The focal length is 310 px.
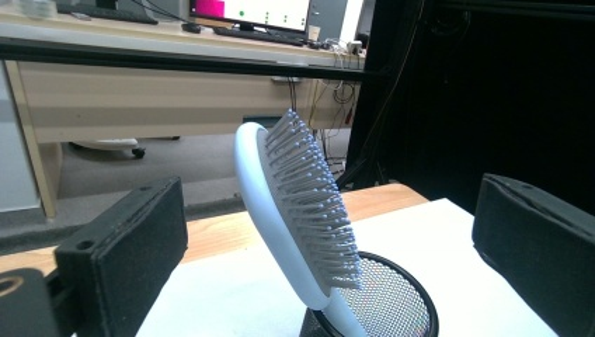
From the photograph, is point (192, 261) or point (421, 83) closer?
point (192, 261)

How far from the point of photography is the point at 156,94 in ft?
3.965

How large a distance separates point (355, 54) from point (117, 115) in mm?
1171

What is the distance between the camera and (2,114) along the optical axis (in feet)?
3.191

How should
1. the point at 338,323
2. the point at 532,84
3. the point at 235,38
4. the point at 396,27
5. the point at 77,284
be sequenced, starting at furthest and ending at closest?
the point at 235,38 > the point at 396,27 > the point at 532,84 > the point at 338,323 > the point at 77,284

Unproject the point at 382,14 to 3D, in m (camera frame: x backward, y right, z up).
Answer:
(-1.229, 0.342, 0.624)

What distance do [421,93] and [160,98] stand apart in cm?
114.6

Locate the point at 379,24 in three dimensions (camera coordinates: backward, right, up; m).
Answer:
(-1.244, 0.335, 0.591)

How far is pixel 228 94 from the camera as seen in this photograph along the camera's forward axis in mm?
1353

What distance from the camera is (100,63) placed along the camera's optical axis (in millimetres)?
804

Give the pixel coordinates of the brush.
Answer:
[302,204]

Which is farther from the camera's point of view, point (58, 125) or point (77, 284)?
point (58, 125)

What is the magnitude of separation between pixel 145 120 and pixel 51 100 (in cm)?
30.4

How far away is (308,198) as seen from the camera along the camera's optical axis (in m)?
0.144

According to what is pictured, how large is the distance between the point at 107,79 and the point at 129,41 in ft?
0.570

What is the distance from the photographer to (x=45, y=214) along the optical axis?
1196 millimetres

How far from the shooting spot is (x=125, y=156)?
1.722 metres

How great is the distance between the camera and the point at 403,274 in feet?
0.760

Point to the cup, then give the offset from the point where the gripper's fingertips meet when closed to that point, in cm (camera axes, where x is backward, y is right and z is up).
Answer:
(393,304), offset (-11.6, 6.3, -9.5)
